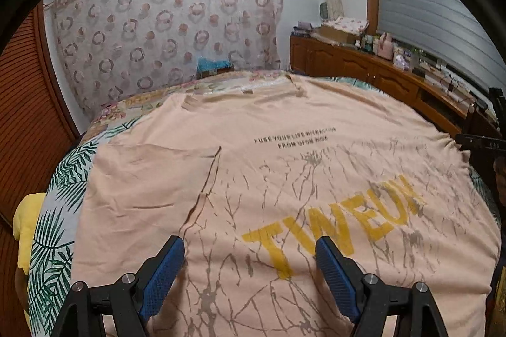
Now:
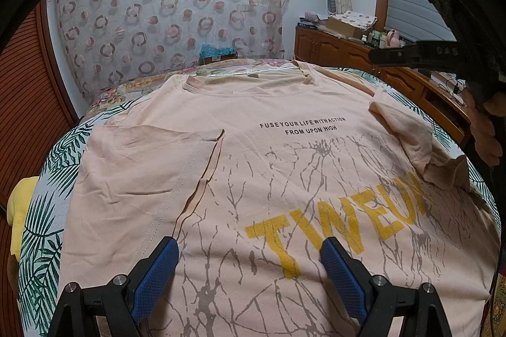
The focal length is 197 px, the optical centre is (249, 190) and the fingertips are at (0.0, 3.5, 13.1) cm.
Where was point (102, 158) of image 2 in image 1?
[108, 175]
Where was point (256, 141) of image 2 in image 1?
[250, 155]
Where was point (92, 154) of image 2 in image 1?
[99, 171]
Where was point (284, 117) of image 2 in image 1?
[277, 131]
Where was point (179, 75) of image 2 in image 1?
[178, 93]
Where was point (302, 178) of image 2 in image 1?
[294, 188]
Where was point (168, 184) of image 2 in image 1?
[171, 198]
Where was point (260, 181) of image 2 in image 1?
[255, 192]
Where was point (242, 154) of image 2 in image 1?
[238, 168]
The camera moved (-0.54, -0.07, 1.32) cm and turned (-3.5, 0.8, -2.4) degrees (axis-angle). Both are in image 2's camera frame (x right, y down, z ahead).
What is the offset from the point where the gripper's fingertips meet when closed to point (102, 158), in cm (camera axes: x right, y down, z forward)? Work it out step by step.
Match in image 1: (108, 175)
Lens distortion: too large to triangulate
Depth by eye ~ 15.5 cm
Right of the camera ~ -14.8 cm
Down from the camera ~ -3.2 cm
Offset = (right, down, depth) - fingertips = (-14.8, -3.2, 15.5) - (0.0, 3.5, 13.1) = (-14.8, -6.7, 2.4) cm
Between the fingers? no
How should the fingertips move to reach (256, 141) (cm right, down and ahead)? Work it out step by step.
Match in image 1: (250, 155)
Lens distortion: small
Without the rotation = (250, 155) rotated by (3.5, -0.8, 2.4) degrees = (249, 142)
Shift in x = 249 - 256 = -7 px, too small to triangulate
Depth by eye ~ 17.2 cm
Right of the camera = (x - centre x) * depth / focal length = (256 - 249) * 17.2 / 197 = 0.6 cm
Down from the camera = (y - centre y) * depth / focal length = (141 - 190) * 17.2 / 197 = -4.3 cm
Offset = (right, down, depth) - fingertips = (0.6, -4.3, 17.2) - (0.0, 3.5, 13.1) = (0.6, -7.8, 4.1) cm
Between the fingers? no
